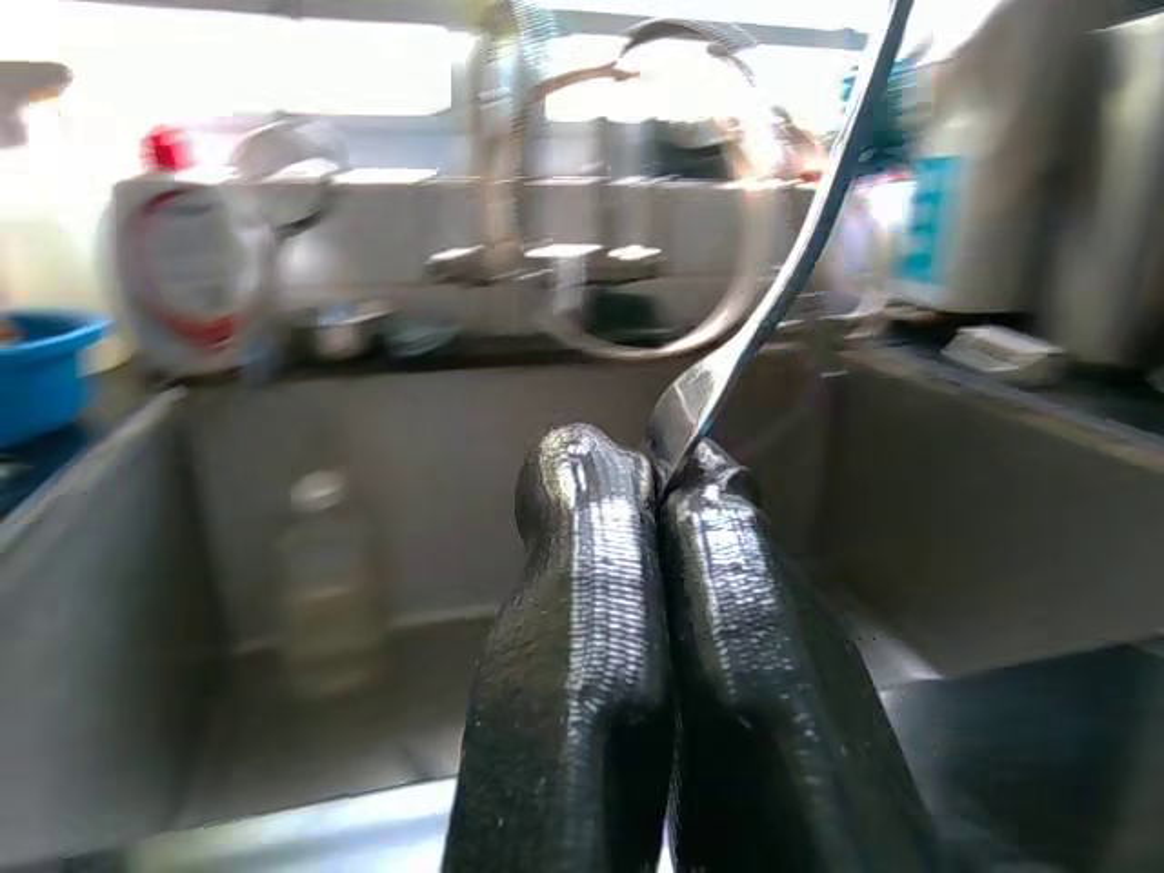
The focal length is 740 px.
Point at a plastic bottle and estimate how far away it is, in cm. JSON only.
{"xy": [333, 617], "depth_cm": 51.6}
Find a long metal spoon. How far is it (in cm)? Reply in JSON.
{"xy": [673, 428], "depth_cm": 9.7}
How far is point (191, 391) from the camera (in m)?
0.501
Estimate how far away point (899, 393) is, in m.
0.559
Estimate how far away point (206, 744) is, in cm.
47.0
